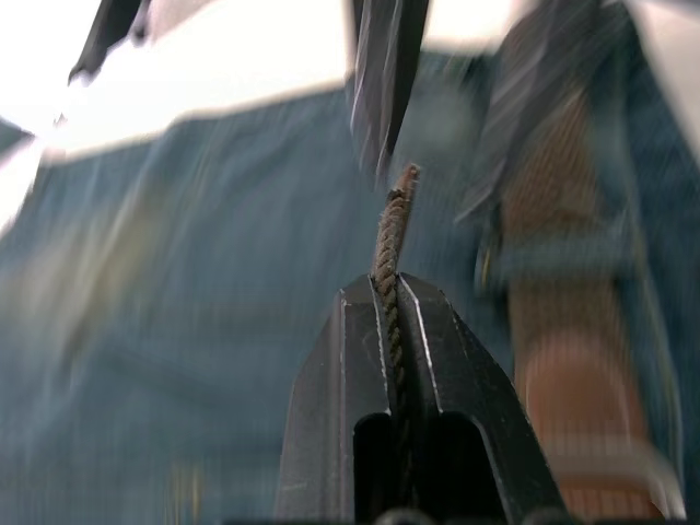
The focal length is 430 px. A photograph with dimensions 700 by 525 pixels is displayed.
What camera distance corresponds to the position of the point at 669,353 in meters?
0.124

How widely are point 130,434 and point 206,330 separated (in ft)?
0.184

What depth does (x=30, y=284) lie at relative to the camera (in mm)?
307

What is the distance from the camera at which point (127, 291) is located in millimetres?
251

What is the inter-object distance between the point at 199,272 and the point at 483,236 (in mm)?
155

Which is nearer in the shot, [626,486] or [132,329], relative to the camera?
[626,486]

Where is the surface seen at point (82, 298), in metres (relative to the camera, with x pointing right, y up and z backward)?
(-0.169, -0.025, -0.269)

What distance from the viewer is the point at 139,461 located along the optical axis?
0.183 meters

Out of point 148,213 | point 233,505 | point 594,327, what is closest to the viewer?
point 594,327

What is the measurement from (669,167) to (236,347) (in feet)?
0.625

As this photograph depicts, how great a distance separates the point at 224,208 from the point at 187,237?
2.9 centimetres

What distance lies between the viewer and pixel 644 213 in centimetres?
14.7

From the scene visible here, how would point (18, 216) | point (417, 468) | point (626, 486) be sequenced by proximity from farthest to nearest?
1. point (18, 216)
2. point (626, 486)
3. point (417, 468)

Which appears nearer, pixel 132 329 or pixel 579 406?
pixel 579 406

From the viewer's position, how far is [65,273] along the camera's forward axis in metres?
0.295

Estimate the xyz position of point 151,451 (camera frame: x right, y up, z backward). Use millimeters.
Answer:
(-85, -84, -183)

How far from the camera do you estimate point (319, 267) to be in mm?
207

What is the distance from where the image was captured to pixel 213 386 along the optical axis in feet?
0.620

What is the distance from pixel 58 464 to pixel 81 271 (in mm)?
134

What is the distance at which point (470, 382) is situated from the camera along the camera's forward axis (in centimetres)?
6.2

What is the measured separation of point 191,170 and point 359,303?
25.4 cm

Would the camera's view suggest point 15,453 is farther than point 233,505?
Yes

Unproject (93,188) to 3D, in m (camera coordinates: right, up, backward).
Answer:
(-0.207, 0.057, -0.344)
